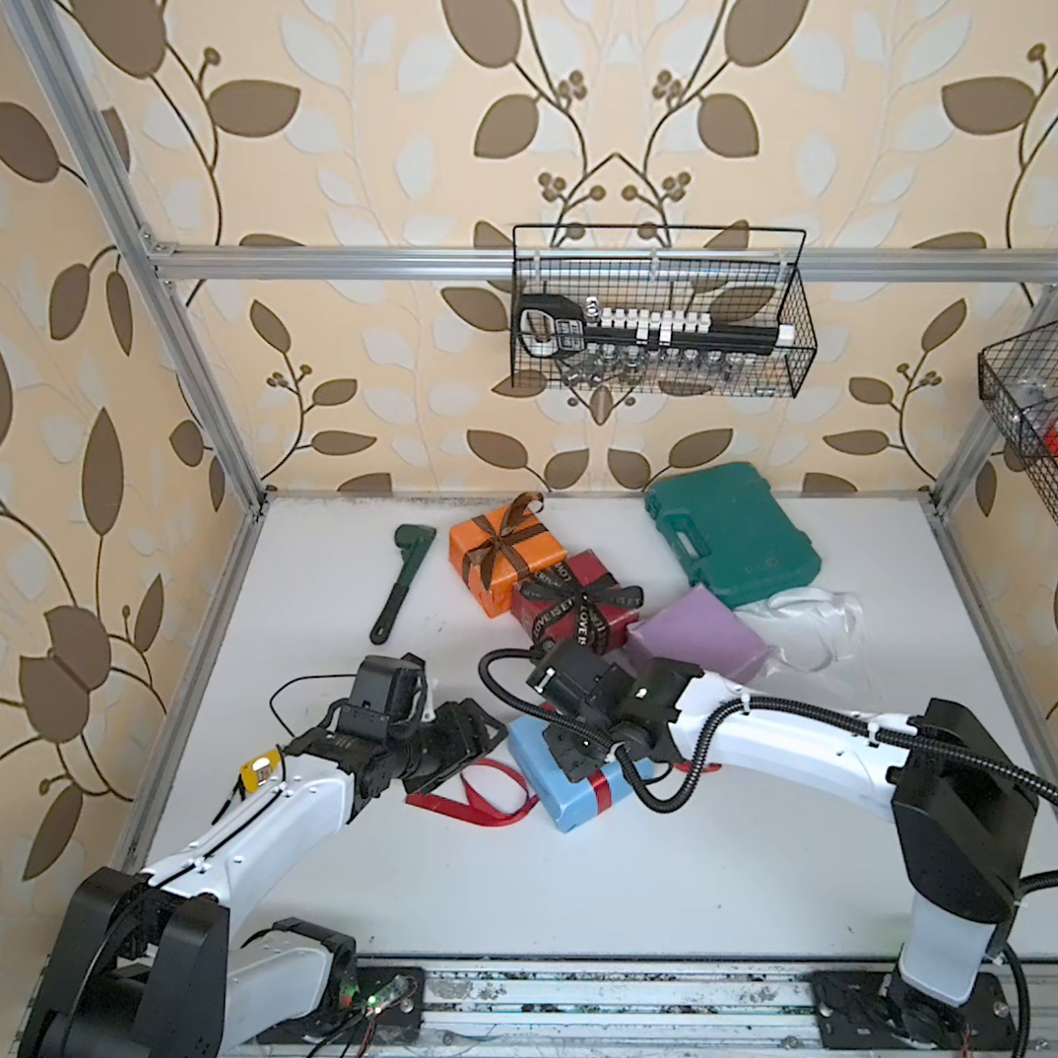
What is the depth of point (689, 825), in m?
0.883
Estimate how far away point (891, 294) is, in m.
0.976
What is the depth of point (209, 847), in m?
0.486
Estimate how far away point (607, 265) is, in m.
0.916
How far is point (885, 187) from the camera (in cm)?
87.1
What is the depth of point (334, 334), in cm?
103.5
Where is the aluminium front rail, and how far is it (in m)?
(541, 1014), 0.762 m
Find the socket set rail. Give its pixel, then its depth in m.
(548, 325), 0.859 m
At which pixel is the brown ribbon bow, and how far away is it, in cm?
(517, 526), 108.5 cm
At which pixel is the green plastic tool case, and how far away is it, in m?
(725, 526), 1.128 m
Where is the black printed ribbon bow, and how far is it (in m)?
(543, 586), 0.999 m
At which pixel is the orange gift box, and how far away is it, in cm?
(493, 548), 103.4 cm
